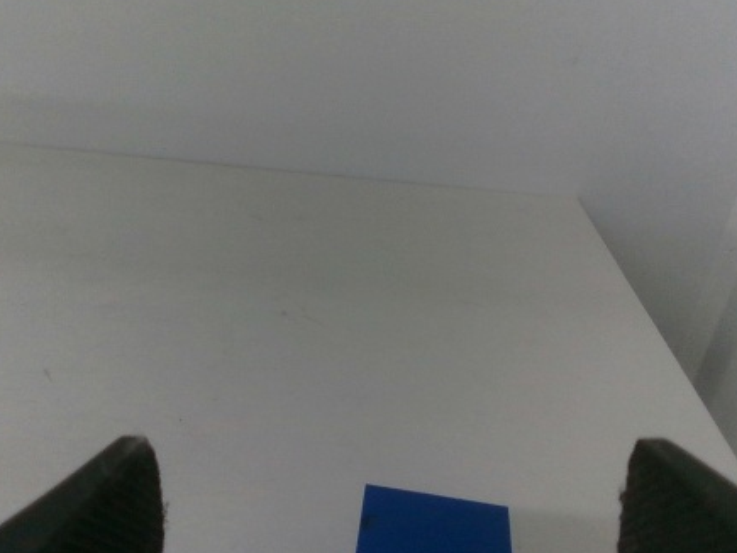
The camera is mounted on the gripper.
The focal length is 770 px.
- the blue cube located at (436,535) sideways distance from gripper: right by 2 cm
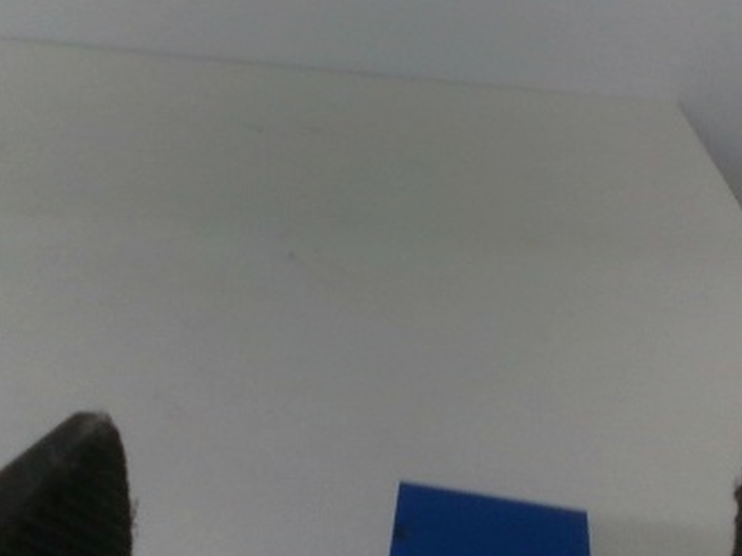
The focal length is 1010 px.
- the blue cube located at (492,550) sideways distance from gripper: right by 2 cm
